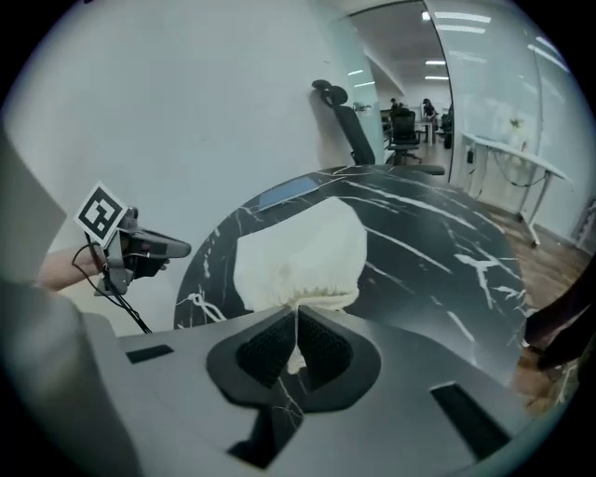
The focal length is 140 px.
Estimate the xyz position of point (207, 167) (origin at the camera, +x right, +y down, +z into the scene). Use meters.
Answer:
(-0.324, -0.258, 0.427)

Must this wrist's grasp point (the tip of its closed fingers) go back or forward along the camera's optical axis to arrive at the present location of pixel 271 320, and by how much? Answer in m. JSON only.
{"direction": "back", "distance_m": 0.025}

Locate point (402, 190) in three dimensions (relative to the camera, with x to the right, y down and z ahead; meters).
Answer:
(0.279, -0.125, 0.304)

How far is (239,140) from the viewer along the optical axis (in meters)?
0.477

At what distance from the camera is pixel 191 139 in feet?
1.164

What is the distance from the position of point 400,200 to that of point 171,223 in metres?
0.684

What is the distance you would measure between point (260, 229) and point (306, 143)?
0.658 meters

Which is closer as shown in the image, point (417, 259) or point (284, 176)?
point (417, 259)

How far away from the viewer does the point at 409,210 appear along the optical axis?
246 millimetres

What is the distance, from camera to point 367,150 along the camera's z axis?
744 mm

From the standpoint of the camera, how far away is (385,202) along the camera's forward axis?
29.0 cm

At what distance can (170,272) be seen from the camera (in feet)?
1.280

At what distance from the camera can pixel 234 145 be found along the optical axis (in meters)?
0.469

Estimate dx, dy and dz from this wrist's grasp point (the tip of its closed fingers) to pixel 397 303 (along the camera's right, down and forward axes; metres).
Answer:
(0.130, 0.027, 0.033)

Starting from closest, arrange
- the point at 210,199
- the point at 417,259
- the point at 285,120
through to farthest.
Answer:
1. the point at 417,259
2. the point at 210,199
3. the point at 285,120

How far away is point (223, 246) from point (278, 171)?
469mm

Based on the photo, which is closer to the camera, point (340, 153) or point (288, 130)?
point (288, 130)

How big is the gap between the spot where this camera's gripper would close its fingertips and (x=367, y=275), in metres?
0.131

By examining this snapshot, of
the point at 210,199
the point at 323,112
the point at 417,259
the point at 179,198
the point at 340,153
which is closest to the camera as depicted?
the point at 417,259

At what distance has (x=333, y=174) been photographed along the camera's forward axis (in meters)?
0.517

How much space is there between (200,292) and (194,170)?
0.412 m

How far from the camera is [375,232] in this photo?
0.235m

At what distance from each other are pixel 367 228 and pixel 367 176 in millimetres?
278

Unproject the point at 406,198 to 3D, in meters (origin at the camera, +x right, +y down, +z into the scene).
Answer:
(0.262, -0.093, 0.275)

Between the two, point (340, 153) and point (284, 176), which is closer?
point (284, 176)

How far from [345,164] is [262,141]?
30.72 inches

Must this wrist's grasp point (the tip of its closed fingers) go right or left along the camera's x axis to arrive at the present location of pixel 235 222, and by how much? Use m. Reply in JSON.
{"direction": "left", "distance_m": 0.203}
